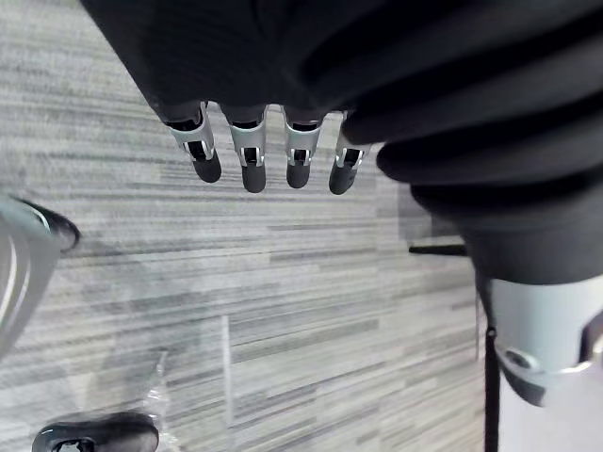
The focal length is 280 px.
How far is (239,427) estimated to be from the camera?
2.072ft

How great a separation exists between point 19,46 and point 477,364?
148.9 centimetres

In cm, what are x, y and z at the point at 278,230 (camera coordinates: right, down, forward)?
(-7.4, -1.2, 67.6)

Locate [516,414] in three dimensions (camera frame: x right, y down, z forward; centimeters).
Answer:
(79.9, 69.1, 109.7)

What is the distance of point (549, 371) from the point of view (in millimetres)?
140

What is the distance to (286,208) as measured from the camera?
0.686 m

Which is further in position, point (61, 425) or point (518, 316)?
point (61, 425)

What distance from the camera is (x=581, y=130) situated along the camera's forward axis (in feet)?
0.164

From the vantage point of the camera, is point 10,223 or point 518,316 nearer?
point 518,316

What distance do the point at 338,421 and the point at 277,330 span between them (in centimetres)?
32.1

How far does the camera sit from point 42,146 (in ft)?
1.557

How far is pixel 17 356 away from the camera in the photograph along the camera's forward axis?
460 millimetres

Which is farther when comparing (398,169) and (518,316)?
(518,316)

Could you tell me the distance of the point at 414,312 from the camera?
2.950ft

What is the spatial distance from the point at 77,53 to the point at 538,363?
736mm

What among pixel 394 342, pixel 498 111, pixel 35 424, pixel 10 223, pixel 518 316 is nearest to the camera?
pixel 498 111

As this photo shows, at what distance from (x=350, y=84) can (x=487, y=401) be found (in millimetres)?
1411

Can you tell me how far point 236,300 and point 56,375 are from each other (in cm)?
32.2

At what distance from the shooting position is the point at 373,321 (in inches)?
32.23

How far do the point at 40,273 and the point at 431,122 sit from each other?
283mm

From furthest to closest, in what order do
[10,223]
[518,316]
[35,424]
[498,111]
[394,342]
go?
1. [394,342]
2. [35,424]
3. [10,223]
4. [518,316]
5. [498,111]

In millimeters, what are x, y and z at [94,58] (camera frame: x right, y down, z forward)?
(-384, -316, 508)

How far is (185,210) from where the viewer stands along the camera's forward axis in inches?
22.75
